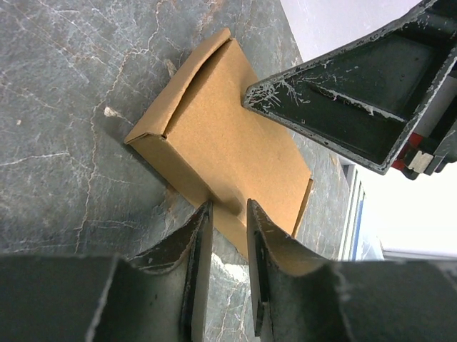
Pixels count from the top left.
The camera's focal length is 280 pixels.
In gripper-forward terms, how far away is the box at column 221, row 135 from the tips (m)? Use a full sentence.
Measured along the approach axis, the fingertips are short of the box by 0.023 m.
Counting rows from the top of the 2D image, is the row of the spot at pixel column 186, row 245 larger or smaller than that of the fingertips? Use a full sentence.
The row number is larger for the spot at pixel column 186, row 245.
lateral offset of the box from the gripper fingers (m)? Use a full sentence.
The lateral move that lines the hand up with the box is 0.003 m to the left.
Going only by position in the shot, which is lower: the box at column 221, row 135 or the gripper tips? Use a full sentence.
In the shot, the gripper tips appear lower than the box at column 221, row 135.
